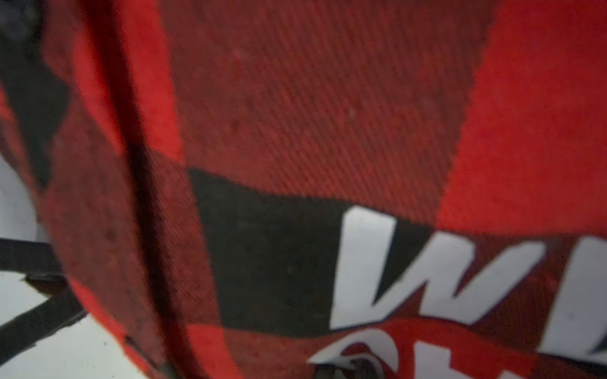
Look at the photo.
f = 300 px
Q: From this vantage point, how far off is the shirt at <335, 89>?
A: 48 mm
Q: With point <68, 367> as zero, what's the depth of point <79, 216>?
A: -112 mm
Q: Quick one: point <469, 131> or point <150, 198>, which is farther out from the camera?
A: point <150, 198>
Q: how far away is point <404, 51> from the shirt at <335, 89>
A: 12 mm
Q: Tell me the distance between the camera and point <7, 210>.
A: 178 mm
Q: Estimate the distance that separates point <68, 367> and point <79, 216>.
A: 168 mm
